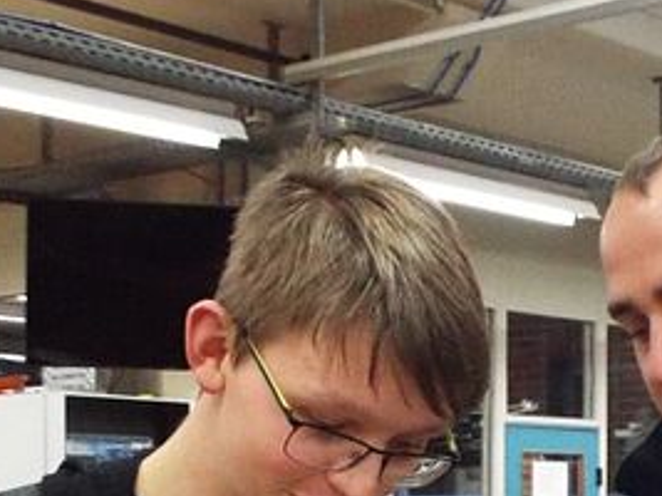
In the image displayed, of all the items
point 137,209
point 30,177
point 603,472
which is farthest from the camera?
point 603,472

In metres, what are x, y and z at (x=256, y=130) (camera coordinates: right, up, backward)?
(-0.26, 0.42, -5.23)

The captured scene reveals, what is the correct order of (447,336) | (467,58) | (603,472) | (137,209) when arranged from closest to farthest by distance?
(447,336) → (137,209) → (467,58) → (603,472)

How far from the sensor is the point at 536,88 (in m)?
6.23

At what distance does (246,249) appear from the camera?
3.80 ft

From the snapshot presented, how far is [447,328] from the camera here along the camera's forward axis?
111 centimetres

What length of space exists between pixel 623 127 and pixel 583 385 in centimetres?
193

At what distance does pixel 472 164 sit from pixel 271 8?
3.23 ft

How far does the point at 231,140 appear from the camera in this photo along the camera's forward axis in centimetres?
489

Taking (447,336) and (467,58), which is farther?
(467,58)

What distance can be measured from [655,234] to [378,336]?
34 cm

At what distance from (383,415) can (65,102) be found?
345 cm

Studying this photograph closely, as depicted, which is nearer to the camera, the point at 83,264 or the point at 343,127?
the point at 83,264

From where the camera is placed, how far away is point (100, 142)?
6993mm

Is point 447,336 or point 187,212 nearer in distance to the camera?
point 447,336

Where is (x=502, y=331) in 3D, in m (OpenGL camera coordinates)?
(0.93, -0.45, -7.74)

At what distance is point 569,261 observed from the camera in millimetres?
8201

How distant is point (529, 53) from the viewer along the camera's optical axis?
18.6ft

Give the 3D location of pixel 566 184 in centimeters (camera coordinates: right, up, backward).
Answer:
(96, 26, -579)

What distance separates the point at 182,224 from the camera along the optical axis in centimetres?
357

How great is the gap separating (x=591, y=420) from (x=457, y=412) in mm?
7252

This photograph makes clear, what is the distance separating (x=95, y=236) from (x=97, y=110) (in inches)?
36.8

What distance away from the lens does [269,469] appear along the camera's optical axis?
3.58ft
